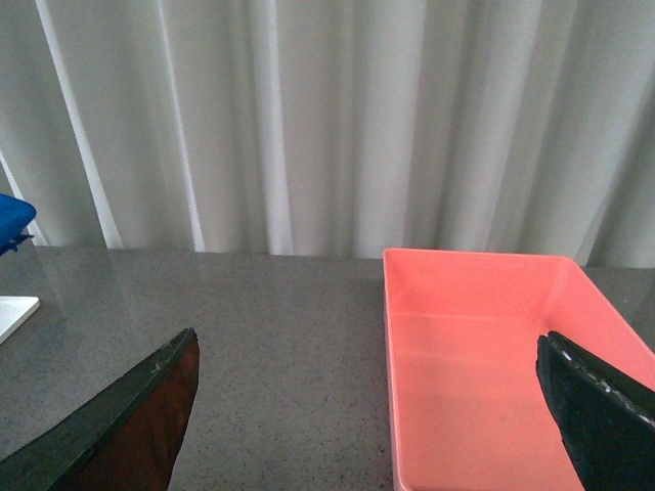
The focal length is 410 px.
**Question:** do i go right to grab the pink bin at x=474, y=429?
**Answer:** Yep

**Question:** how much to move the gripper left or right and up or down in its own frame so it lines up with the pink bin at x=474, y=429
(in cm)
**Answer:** You'd move 14.1 centimetres to the right and 29.6 centimetres down.

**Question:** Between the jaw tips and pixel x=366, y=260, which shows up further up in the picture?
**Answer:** In the picture, pixel x=366, y=260 appears further up.

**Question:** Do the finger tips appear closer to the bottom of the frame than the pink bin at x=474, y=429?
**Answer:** Nope.

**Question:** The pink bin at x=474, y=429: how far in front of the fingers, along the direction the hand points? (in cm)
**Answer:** 19.2 centimetres in the pointing direction.

